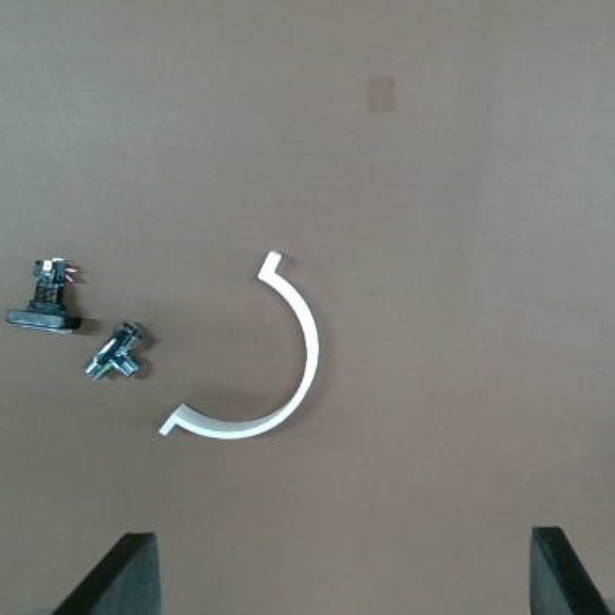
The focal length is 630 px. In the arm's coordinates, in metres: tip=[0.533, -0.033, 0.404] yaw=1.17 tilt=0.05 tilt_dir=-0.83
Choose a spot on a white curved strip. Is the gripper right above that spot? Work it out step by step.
White curved strip: at (313, 348)
Where the gripper would land: (385, 315)
Gap right in the image ≈ -0.065 m
Gap up in the image ≈ -0.028 m
Image right, in the arm's axes = (cos(yaw), sin(yaw)) = (cos(1.17), sin(1.17)) = (0.390, 0.921)
Image up, in the arm's axes = (-sin(yaw), cos(yaw)) = (-0.921, 0.390)
Move = gap right × image right + gap up × image up = -0.065 × (0.390, 0.921) + (-0.028) × (-0.921, 0.390) = (0.000, -0.071) m
New position = tip + move = (0.533, -0.033) + (0.000, -0.071) = (0.533, -0.104) m
Distance to move = √(0.000² + (-0.071)²) = 0.071 m
Lined up (within 0.02 m)? 0.071 ≥ 0.02, so no
